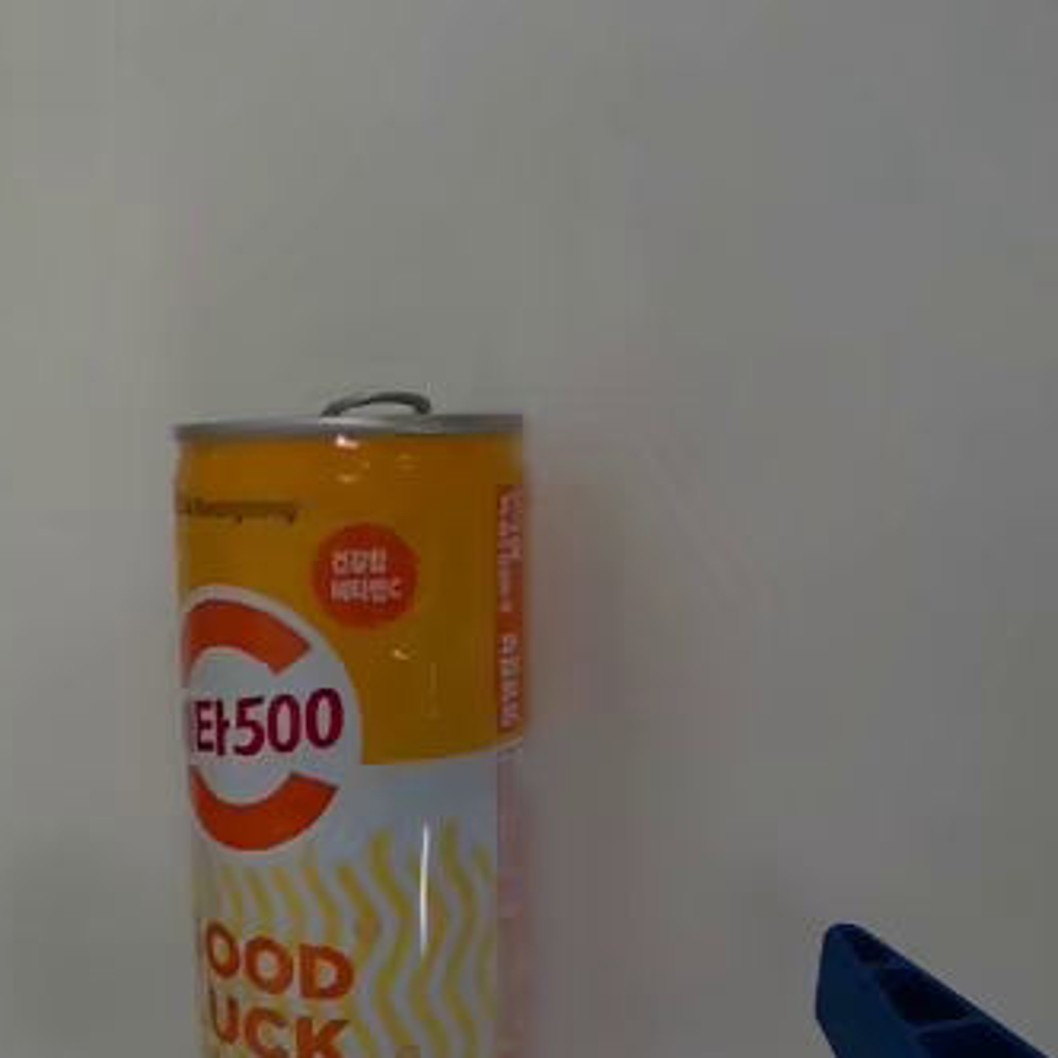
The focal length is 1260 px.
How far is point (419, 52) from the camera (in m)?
0.202
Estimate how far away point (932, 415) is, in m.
0.185
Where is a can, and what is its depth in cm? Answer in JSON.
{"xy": [352, 635], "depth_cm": 16.4}
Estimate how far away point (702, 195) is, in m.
0.191
